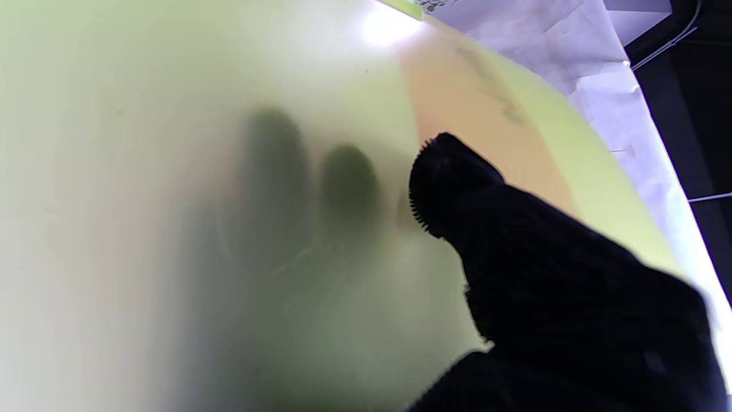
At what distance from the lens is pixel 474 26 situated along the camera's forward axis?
83.8cm

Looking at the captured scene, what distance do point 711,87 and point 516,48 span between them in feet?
6.73

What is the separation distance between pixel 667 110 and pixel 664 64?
0.978 feet

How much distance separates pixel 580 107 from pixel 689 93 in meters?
1.93

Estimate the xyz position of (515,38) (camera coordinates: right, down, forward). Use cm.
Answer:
(41.4, -45.1, 81.8)

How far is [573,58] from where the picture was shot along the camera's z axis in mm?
778

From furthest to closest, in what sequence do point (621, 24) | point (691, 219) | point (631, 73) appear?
point (621, 24) > point (631, 73) > point (691, 219)

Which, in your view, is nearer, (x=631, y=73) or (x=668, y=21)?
(x=631, y=73)

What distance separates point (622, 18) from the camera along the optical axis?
66.88 inches

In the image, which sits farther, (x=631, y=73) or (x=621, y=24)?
(x=621, y=24)

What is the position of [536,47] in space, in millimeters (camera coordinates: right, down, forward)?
(459, -419, 802)

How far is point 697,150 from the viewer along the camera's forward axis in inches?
69.81

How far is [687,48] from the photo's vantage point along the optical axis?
1.93 metres

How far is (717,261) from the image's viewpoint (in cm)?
166.5

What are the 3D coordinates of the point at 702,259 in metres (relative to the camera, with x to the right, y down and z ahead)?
(0.697, 0.100, 0.619)

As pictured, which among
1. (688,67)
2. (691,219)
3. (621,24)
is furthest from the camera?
(688,67)

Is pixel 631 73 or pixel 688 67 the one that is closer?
pixel 631 73

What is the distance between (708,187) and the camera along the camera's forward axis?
1.75 m

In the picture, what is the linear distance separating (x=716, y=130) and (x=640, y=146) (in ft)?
6.00

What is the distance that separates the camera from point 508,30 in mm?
825

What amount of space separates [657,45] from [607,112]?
192.1cm

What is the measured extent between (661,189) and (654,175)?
0.107 feet

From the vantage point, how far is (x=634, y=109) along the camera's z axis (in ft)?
2.39
